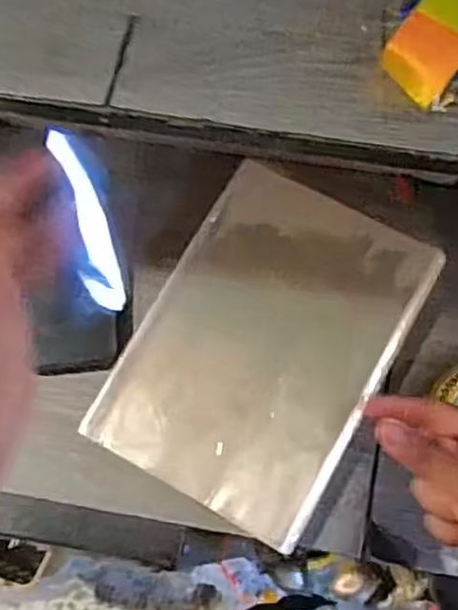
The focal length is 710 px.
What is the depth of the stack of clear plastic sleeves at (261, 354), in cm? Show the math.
Edges: (341, 203), (180, 493)
Real size: about 25.6 cm
Size in pixels = sqrt((341 - 180)^2 + (493 - 203)^2) = 332 px
Depth = focal length * real size / size in pixels = 710 * 25.6 / 332 = 54.7 cm
